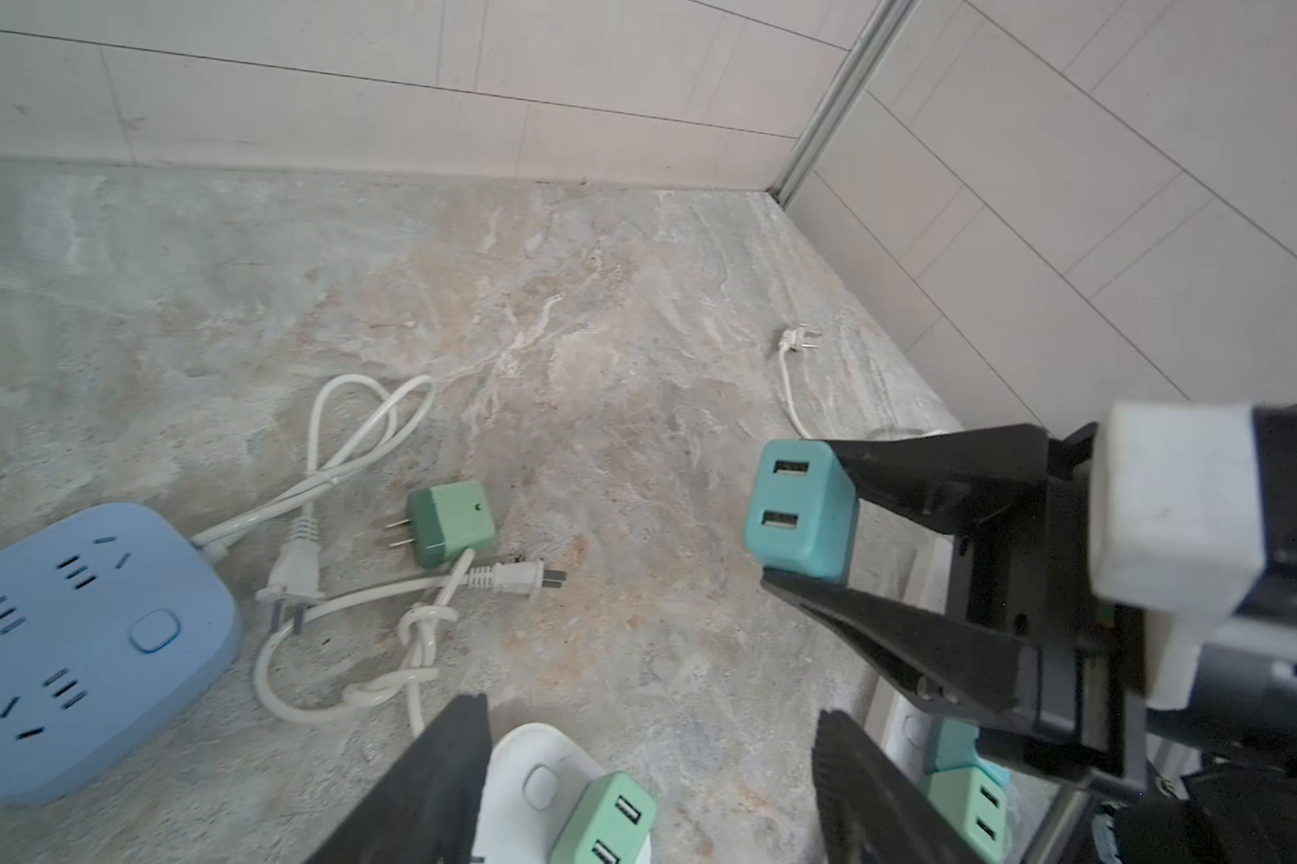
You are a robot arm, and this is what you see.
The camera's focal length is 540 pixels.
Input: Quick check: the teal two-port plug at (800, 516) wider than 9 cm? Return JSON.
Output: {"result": false}
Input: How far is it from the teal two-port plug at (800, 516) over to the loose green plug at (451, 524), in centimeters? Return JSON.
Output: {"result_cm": 23.2}
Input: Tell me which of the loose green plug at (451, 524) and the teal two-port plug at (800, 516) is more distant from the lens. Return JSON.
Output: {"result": "loose green plug"}
